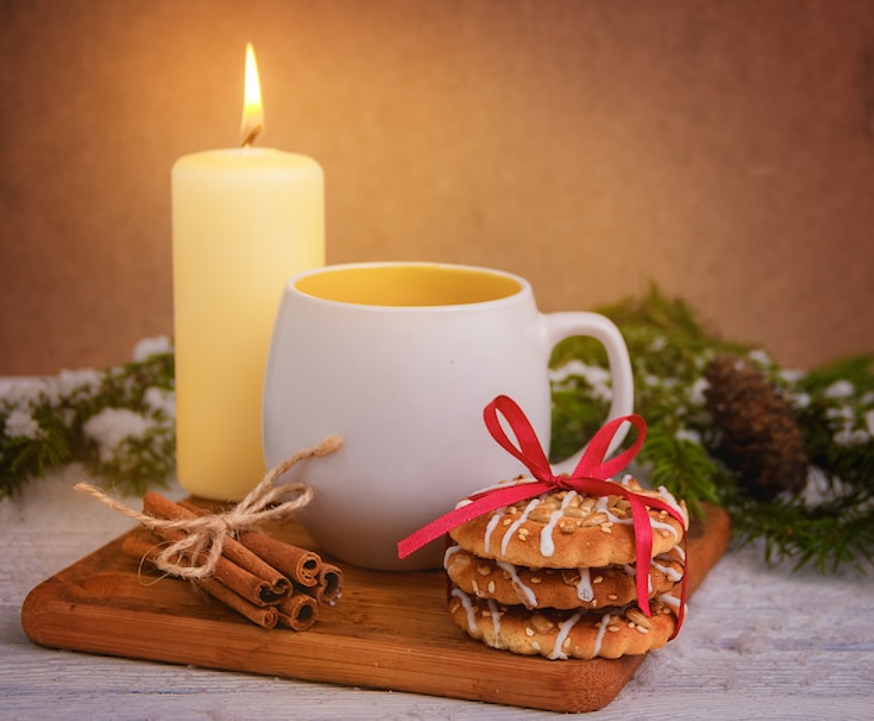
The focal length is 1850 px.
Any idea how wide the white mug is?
11.3 cm
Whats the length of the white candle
15.6 cm
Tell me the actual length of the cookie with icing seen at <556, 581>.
6.7 cm
